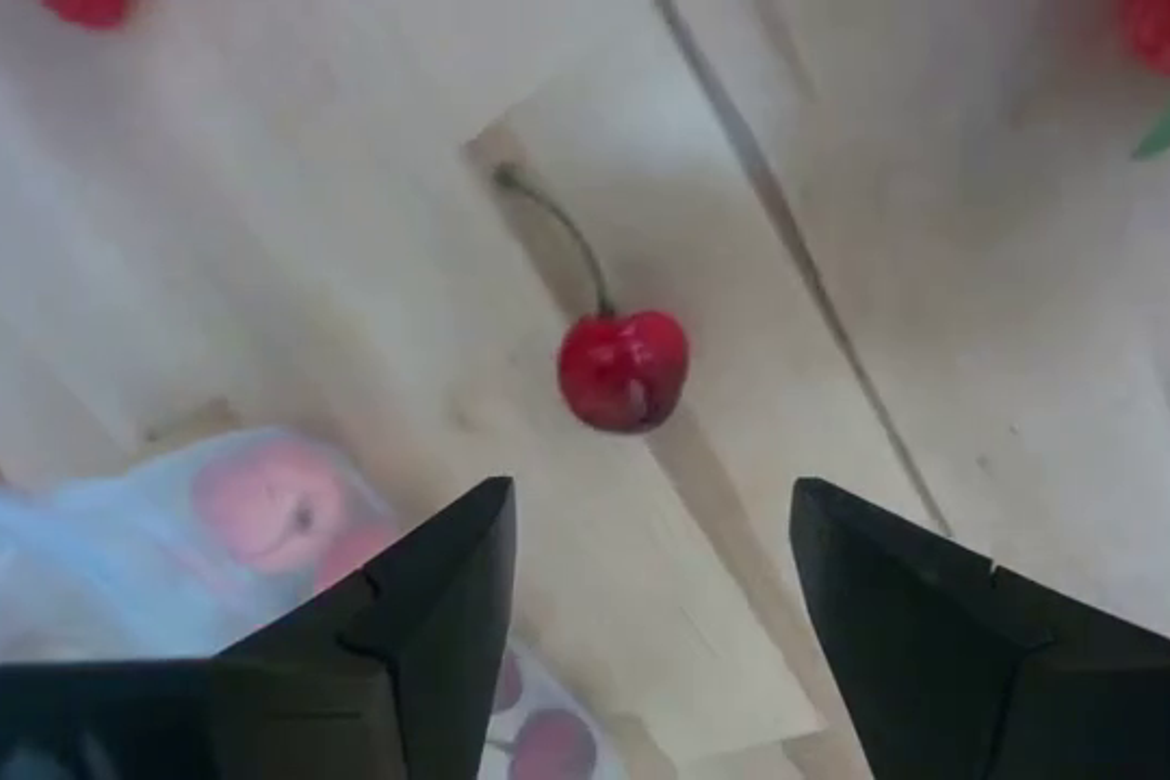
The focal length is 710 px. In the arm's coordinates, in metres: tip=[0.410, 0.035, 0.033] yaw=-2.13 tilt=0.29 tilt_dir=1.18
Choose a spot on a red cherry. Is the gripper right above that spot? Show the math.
Red cherry: at (625, 371)
Spot straight below the gripper: (712, 414)
Error right in the picture ≈ -0.013 m
Error up in the picture ≈ 0.014 m
Picture right, in the arm's axes = (cos(yaw), sin(yaw)) = (cos(-2.13), sin(-2.13)) = (-0.531, -0.848)
Picture up, in the arm's axes = (-sin(yaw), cos(yaw)) = (0.848, -0.531)
Move = error right * picture right + error up * picture up = -0.013 * (-0.531, -0.848) + 0.014 * (0.848, -0.531) = (0.019, 0.004) m
Goal = tip + move = (0.410, 0.035) + (0.019, 0.004) = (0.429, 0.039) m
Distance to move = sqrt(0.019^2 + 0.004^2) = 0.019 m
Lined up (within 0.02 m)? 0.019 < 0.02, so yes
